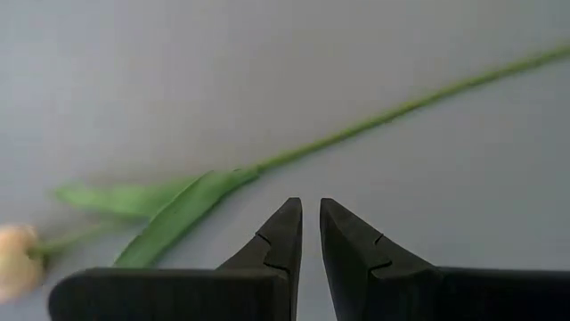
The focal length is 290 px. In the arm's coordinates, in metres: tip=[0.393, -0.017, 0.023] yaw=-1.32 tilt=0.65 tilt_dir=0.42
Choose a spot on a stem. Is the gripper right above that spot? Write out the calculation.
Stem: pixel (547, 57)
Spot straight below the gripper: (316, 221)
Error right in the image ≈ 0.120 m
Error up in the image ≈ 0.080 m
Image right, in the arm's axes = (cos(yaw), sin(yaw)) = (cos(-1.32), sin(-1.32)) = (0.248, -0.969)
Image up, in the arm's axes = (-sin(yaw), cos(yaw)) = (0.969, 0.248)
Move = error right · image right + error up · image up = 0.120 · (0.248, -0.969) + 0.080 · (0.969, 0.248) = (0.107, -0.096) m
New position = tip + move = (0.393, -0.017) + (0.107, -0.096) = (0.500, -0.113) m
Distance to move = √(0.107² + (-0.096)²) = 0.144 m
Lined up (within 0.02 m)? 0.144 ≥ 0.02, so no
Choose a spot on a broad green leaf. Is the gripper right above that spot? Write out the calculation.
Broad green leaf: pixel (199, 197)
Spot straight below the gripper: (316, 221)
Error right in the image ≈ -0.059 m
Error up in the image ≈ 0.012 m
Image right, in the arm's axes = (cos(yaw), sin(yaw)) = (cos(-1.32), sin(-1.32)) = (0.248, -0.969)
Image up, in the arm's axes = (-sin(yaw), cos(yaw)) = (0.969, 0.248)
Move = error right · image right + error up · image up = -0.059 · (0.248, -0.969) + 0.012 · (0.969, 0.248) = (-0.003, 0.060) m
New position = tip + move = (0.393, -0.017) + (-0.003, 0.060) = (0.390, 0.043) m
Distance to move = √((-0.003)² + 0.060²) = 0.060 m
Lined up (within 0.02 m)? 0.060 ≥ 0.02, so no
